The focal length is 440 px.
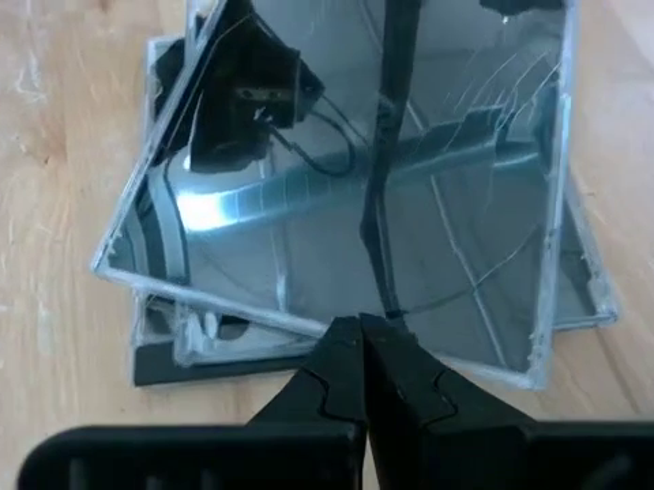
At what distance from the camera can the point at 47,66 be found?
191 millimetres

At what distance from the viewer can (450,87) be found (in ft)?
0.490

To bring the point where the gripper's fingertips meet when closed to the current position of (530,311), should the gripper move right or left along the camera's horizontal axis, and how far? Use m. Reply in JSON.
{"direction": "right", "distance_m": 0.049}

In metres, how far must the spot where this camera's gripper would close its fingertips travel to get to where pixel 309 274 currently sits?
0.027

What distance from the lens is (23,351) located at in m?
0.143

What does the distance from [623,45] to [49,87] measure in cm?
23.8

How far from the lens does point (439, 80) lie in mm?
151

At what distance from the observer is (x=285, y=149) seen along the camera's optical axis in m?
0.144

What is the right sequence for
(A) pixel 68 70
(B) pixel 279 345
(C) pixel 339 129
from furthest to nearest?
(A) pixel 68 70, (C) pixel 339 129, (B) pixel 279 345

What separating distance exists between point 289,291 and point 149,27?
0.148 m

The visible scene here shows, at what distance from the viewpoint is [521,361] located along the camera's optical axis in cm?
11.8

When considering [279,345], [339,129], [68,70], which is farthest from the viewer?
[68,70]

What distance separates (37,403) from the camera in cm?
13.7

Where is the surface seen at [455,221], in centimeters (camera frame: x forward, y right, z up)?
(13.5, 3.9, 0.7)

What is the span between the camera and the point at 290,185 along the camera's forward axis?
141 millimetres

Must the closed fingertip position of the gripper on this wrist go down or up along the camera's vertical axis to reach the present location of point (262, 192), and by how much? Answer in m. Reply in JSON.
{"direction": "up", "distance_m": 0.037}

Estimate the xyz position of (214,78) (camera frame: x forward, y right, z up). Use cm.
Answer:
(14.9, -3.8, 5.7)

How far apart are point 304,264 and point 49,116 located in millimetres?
134

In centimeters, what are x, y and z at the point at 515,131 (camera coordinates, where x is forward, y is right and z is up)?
(14.2, 6.0, 3.6)

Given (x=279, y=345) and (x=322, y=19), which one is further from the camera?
(x=322, y=19)

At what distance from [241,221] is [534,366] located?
93mm

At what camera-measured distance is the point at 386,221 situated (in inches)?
5.39

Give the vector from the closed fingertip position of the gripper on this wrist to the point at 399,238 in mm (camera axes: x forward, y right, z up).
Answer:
(25, 15, 22)

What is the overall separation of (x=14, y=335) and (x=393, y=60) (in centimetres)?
16.1
